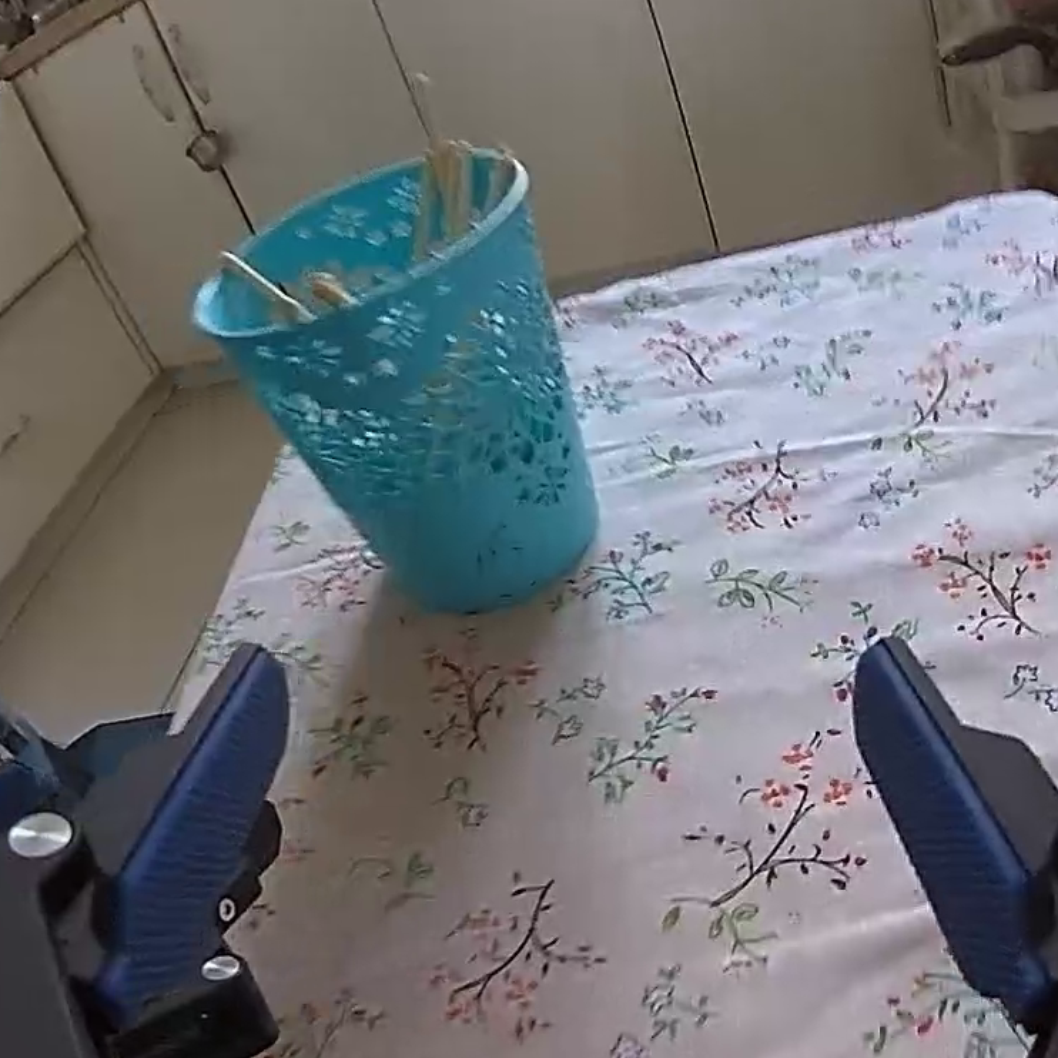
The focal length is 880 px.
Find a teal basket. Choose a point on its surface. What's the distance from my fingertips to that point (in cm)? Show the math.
Where the fingertips would meet: at (579, 673), depth ~ 12.9 cm
Teal basket: at (425, 398), depth ~ 29.4 cm
Ahead = object depth - fingertip depth = 29.4 - 12.9 = 16.5 cm
Right of the fingertips ~ -5.1 cm
Down from the fingertips ~ -4.8 cm
Distance = sqrt(ahead**2 + right**2 + down**2) = sqrt(16.5**2 + (-5.1)**2 + (-4.8)**2) = 17.9 cm
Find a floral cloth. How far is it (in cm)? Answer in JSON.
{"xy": [630, 1023], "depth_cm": 21.0}
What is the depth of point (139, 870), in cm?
7.0
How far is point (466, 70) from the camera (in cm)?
116.6
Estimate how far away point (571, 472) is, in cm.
36.0
